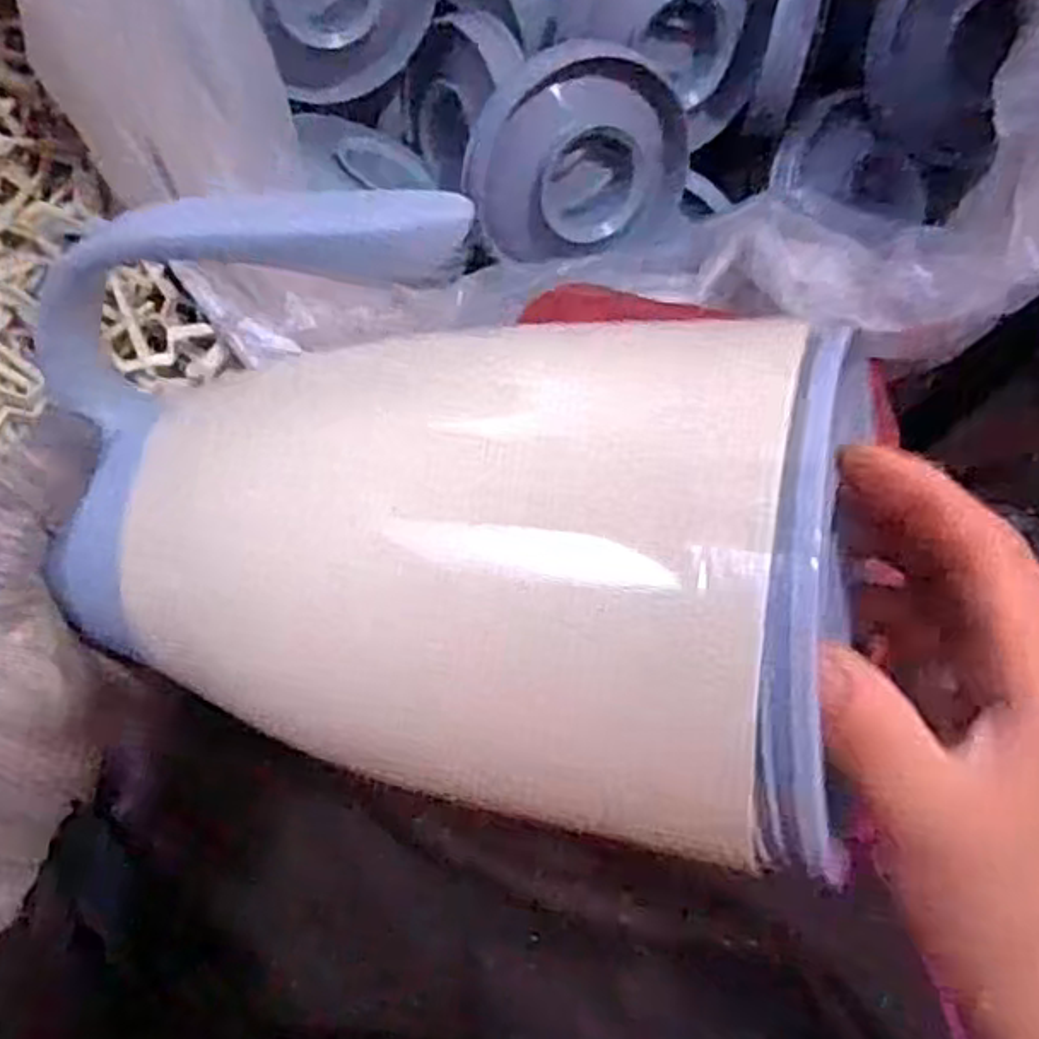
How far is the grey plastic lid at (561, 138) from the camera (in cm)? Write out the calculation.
Opposite edges: (462, 167), (690, 167)
Physical size ≈ 13.5 cm
Size in the image = 690 - 462 = 228 px
Focal length ≈ 1040 px
Distance from the camera = focal length × physical size / size in the image = 1040 × 13.5 / 228 = 61.6 cm
